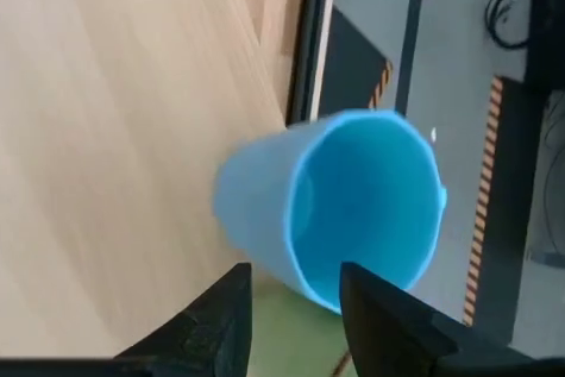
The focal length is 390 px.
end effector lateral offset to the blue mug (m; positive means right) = +0.031
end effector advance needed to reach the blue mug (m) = 0.132
